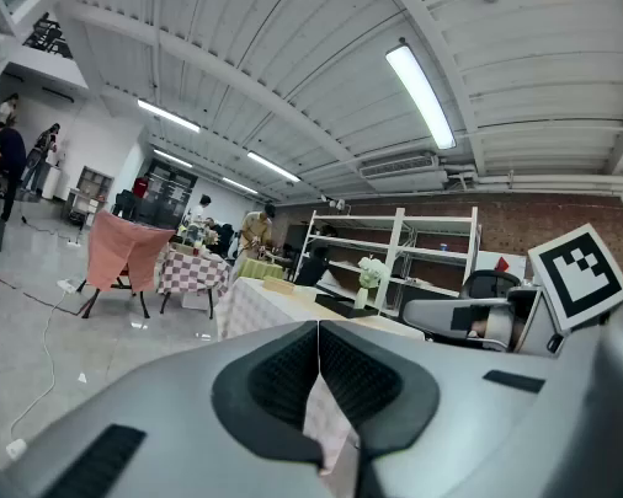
How far is the point at x=246, y=272 to the point at x=452, y=229 in meters? Roughly 2.87 m
depth of the point at x=259, y=229
(Unit: meters) Roughly 2.72 m
Of the point at x=245, y=205 and the point at x=246, y=272, which has the smaller depth? The point at x=246, y=272
Please tell me the depth of the point at x=179, y=201 as seen from the camera. (Unit: meters) Roughly 4.59 m
Which one is closer up, the point at x=385, y=201 or the point at x=227, y=266? The point at x=227, y=266
